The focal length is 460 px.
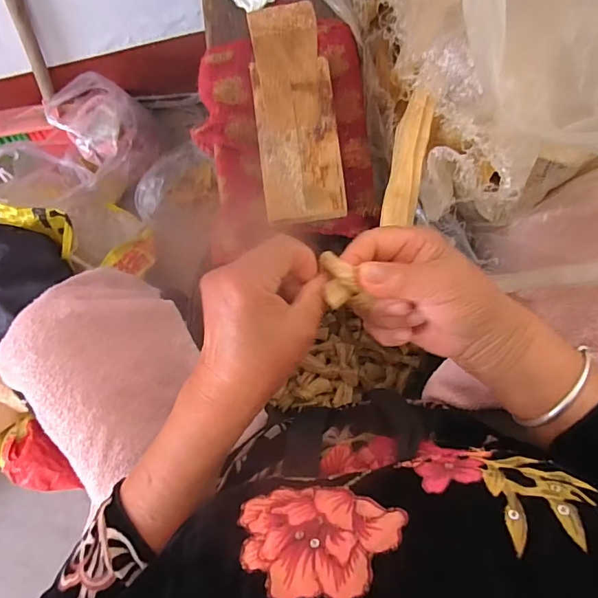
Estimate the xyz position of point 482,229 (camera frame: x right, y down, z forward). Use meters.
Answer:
(0.184, -0.069, 0.471)

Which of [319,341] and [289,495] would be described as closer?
[289,495]

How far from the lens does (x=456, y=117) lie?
0.349m

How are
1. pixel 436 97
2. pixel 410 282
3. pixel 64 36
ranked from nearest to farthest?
pixel 410 282 < pixel 436 97 < pixel 64 36

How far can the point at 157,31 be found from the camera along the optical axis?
0.698 m

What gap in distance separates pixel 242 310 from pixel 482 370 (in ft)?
0.561

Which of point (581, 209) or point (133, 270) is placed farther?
point (133, 270)

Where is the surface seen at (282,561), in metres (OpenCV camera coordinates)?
(-0.008, 0.123, 0.211)

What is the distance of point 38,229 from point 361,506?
30.06 inches

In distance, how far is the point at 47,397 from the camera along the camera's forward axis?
0.400 meters

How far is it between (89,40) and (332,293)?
641 mm

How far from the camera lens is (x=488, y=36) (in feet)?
1.021

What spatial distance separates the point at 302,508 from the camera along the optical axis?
0.238m

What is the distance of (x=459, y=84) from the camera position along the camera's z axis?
0.358 m

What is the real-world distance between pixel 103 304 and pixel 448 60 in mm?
353

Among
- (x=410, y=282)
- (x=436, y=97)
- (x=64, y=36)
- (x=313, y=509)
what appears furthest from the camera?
(x=64, y=36)

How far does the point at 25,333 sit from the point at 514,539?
1.315 ft

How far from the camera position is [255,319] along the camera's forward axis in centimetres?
26.4

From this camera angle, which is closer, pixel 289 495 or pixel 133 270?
pixel 289 495

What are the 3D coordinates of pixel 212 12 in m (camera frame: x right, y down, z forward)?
(-0.084, -0.278, 0.452)

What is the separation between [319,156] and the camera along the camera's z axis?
16.27 inches

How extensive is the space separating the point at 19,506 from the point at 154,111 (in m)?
0.819

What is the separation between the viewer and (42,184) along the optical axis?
757 mm
